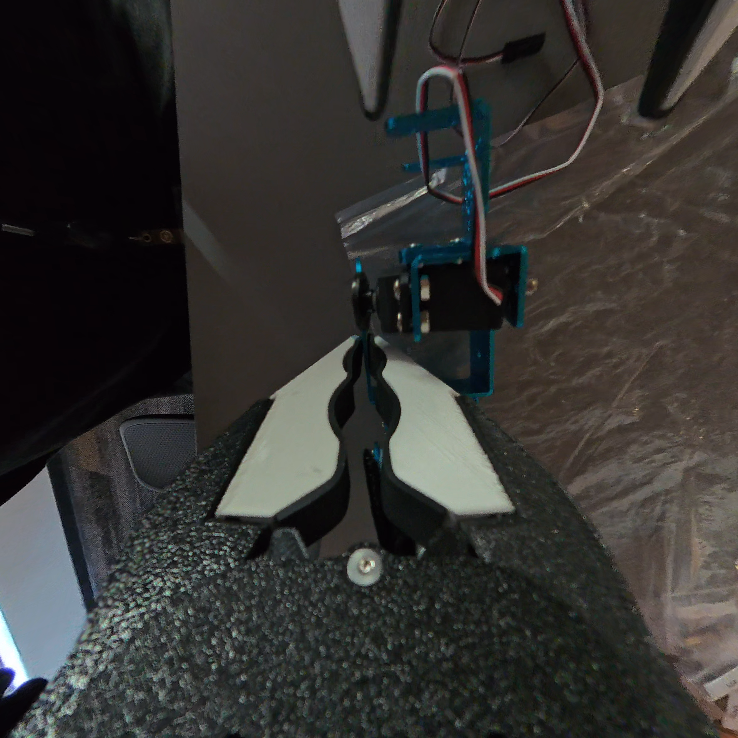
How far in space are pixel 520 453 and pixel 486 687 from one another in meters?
0.048

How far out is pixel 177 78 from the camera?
0.147m

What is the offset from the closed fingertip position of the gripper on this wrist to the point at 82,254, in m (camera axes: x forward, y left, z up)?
(0.061, 0.197, 0.064)

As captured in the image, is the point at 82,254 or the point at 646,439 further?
the point at 82,254

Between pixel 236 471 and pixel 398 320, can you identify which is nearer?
pixel 236 471

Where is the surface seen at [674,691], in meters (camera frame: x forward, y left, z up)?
(0.042, -0.041, -0.044)

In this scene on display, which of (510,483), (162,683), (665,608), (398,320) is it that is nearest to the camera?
(162,683)

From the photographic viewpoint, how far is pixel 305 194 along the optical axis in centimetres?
15.4

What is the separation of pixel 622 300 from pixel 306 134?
0.167 m

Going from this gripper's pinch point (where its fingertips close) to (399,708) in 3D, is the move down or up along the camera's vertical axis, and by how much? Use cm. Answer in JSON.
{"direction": "down", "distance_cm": 5.7}

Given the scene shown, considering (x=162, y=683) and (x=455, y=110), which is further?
(x=455, y=110)

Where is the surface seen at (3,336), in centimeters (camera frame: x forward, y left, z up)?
(18.0, 21.3, 1.9)

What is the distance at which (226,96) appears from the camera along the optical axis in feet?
0.479

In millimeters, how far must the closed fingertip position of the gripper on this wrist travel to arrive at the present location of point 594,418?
127

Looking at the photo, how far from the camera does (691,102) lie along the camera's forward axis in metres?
0.118

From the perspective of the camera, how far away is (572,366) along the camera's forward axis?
157 mm

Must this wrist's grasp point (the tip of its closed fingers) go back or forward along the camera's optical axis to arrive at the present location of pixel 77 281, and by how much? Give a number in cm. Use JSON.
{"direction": "forward", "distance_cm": 6.2}

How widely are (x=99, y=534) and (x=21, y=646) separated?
510 mm

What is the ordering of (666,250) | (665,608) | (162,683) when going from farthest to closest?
(665,608), (666,250), (162,683)

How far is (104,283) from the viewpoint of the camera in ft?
0.758

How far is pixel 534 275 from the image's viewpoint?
147 mm

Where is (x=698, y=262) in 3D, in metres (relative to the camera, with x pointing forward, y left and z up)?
(0.134, -0.143, 0.046)

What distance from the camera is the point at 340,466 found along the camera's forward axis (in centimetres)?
7.4

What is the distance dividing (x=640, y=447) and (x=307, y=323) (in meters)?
0.191

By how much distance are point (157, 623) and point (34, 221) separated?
253 mm

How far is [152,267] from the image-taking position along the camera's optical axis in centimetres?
26.2

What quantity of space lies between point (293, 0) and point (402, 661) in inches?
8.50
